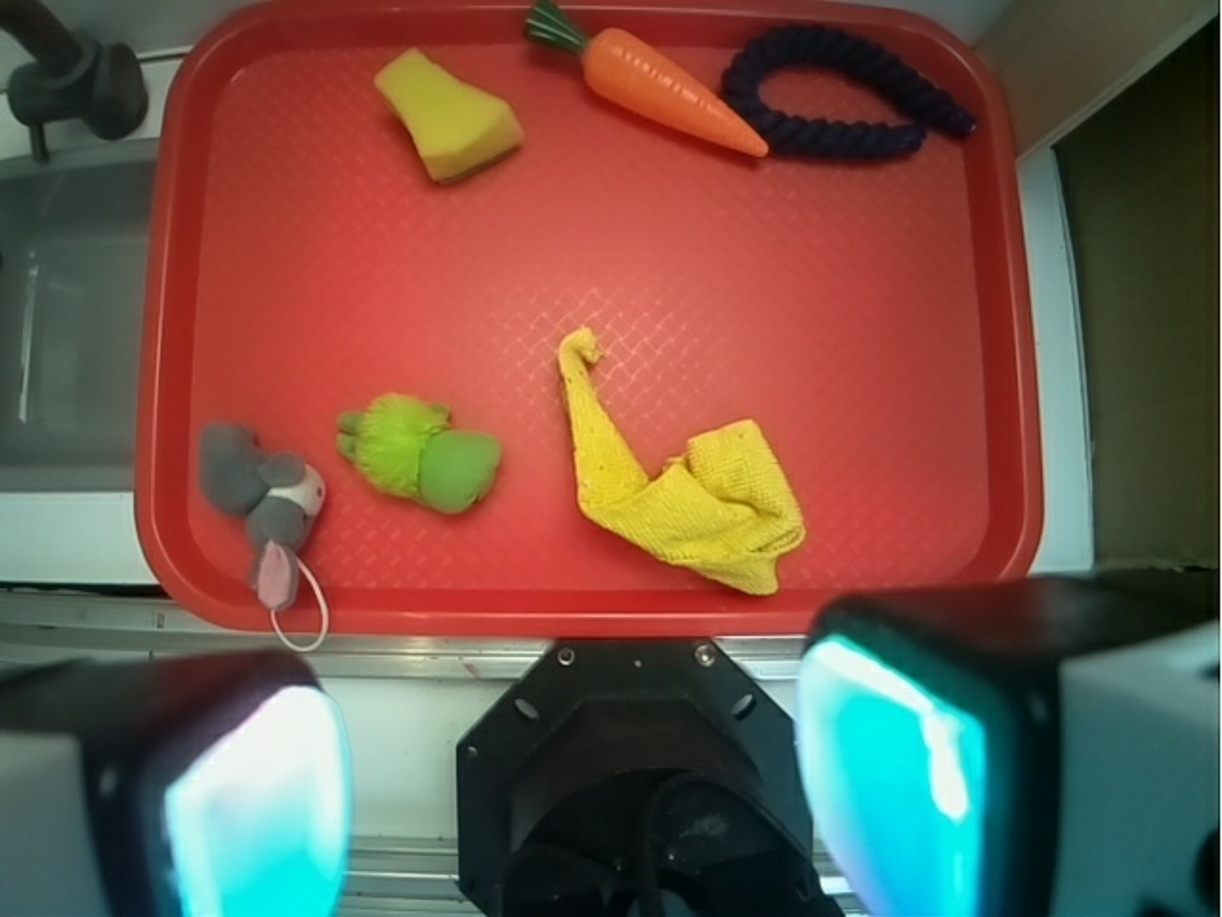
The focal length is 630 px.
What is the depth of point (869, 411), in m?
0.295
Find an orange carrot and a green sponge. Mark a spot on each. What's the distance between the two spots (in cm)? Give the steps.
Orange carrot: at (669, 92), depth ≈ 28.7 cm
Green sponge: at (445, 115), depth ≈ 28.4 cm
Offset in the image plane ≈ 10.4 cm
Depth offset = 28.7 − 28.4 = 0.3 cm
Straight-line distance = √(offset in the image plane² + depth offset²) = √(10.4² + 0.3²) = 10.4 cm
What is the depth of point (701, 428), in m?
0.293
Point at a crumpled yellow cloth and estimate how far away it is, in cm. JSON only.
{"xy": [690, 493], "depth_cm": 25.1}
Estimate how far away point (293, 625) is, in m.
0.273
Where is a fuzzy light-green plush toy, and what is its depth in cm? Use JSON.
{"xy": [422, 453], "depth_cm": 26.8}
